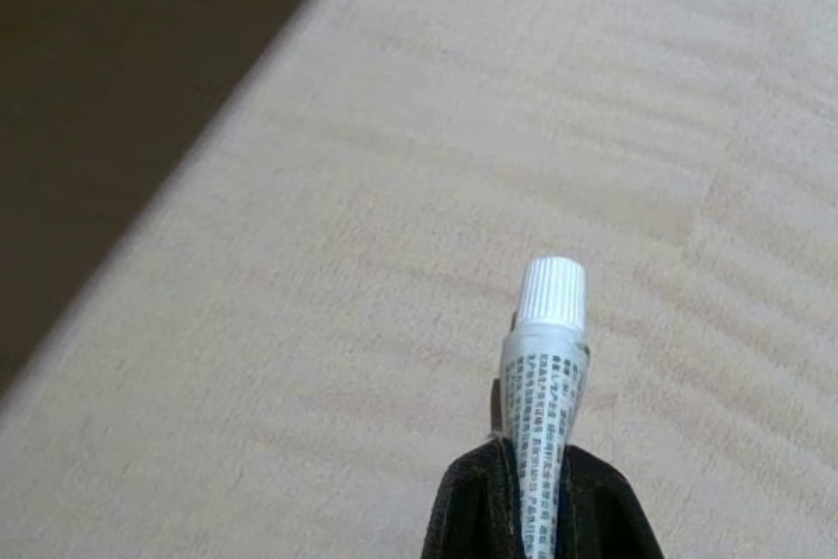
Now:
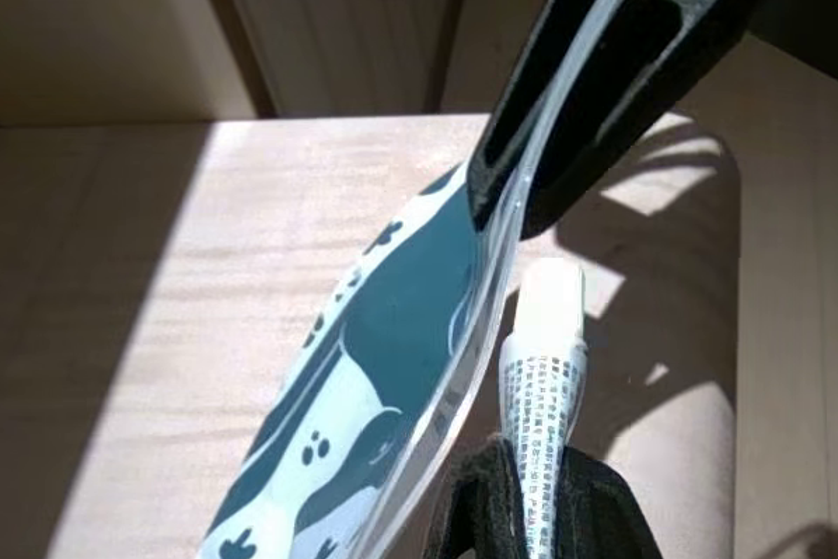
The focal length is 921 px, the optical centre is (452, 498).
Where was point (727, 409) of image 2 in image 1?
out of view
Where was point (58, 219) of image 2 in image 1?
out of view
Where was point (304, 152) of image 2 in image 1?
out of view
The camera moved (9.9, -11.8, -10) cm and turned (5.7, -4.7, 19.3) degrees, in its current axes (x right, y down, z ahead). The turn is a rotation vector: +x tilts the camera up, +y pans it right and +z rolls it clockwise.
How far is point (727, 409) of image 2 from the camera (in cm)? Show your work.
Match in image 1: out of view, so can't triangulate
Depth by eye ≈ 30.4 cm
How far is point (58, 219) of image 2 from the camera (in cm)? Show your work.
Match in image 1: out of view, so can't triangulate
Depth by eye ≈ 37.6 cm
